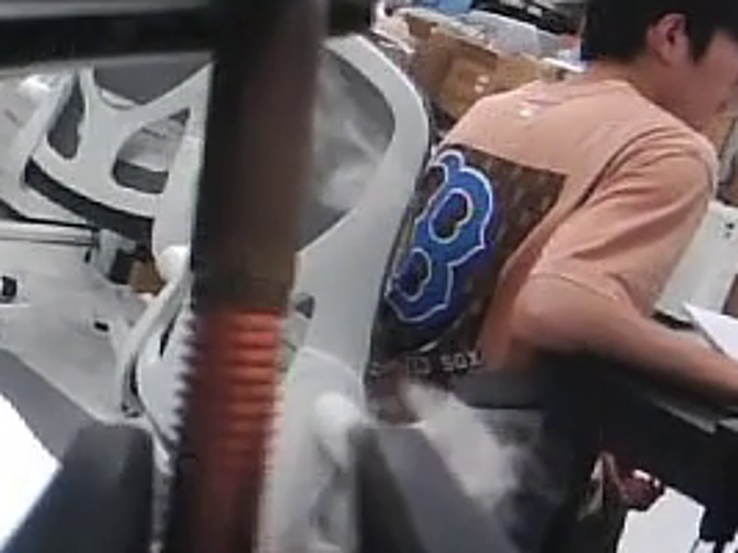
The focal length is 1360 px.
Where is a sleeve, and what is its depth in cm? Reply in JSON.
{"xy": [617, 247], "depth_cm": 154.9}
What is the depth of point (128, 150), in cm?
293.3
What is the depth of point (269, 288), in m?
0.107
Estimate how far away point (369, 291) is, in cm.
160.7
